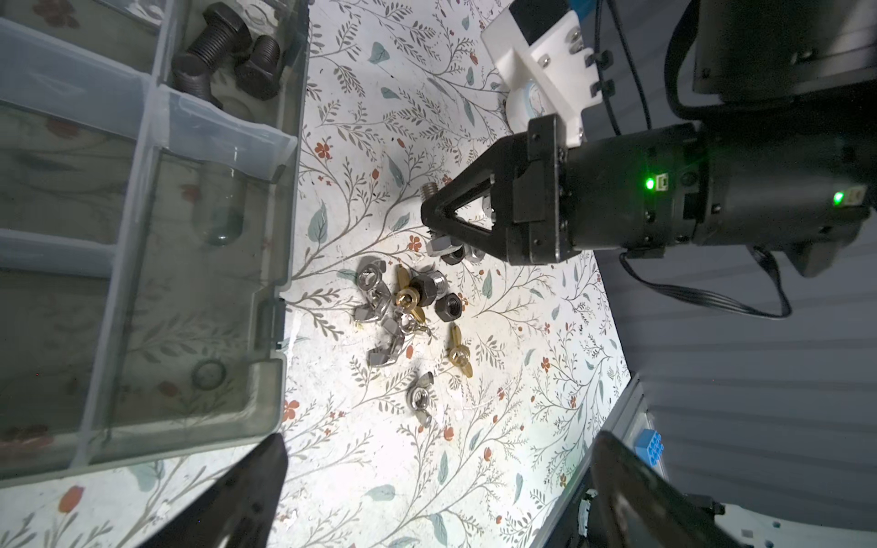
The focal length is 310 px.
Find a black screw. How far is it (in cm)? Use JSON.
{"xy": [257, 73], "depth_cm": 20.2}
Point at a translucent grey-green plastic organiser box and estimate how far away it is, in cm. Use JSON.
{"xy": [162, 246], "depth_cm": 17.2}
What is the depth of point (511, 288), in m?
0.383
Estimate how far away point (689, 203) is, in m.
0.140
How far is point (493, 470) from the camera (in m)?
0.306
